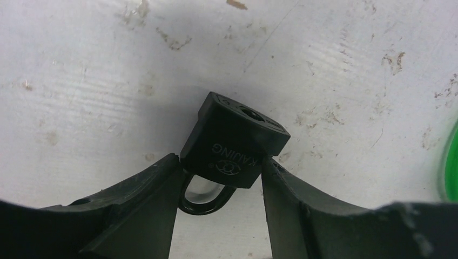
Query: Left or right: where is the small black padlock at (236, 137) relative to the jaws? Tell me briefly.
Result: Right, judging by the image.
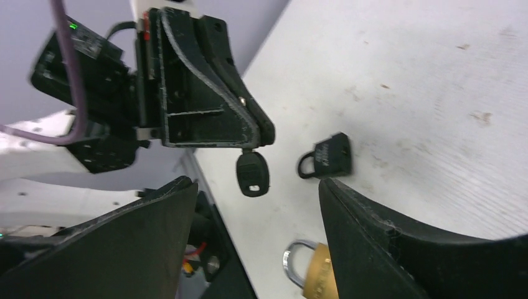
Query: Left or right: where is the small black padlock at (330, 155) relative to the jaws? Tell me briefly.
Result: Right, judging by the image.
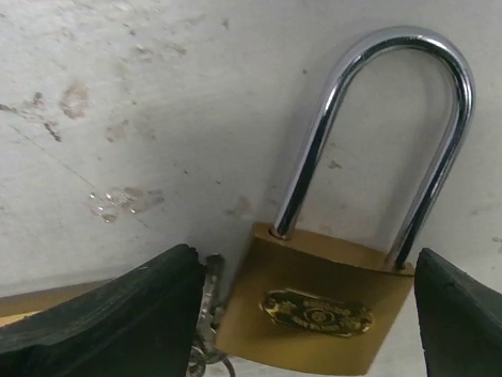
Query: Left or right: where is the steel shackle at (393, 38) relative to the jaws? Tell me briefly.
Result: Right, judging by the image.
